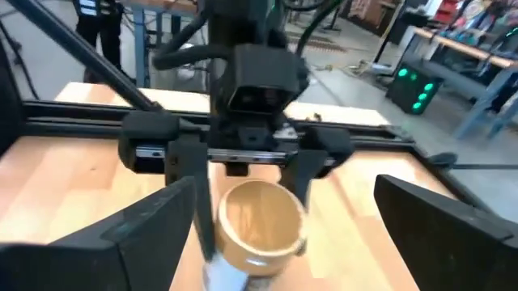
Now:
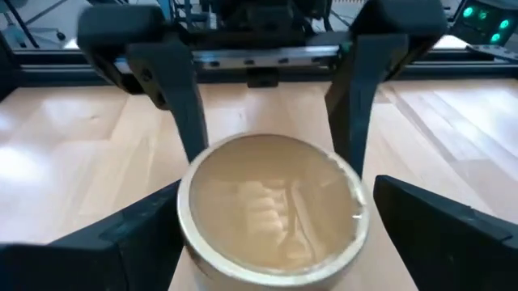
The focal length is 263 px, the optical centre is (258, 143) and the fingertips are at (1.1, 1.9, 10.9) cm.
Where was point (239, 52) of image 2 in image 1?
[228, 151]
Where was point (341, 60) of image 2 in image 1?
[288, 162]
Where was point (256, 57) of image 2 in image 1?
[238, 155]
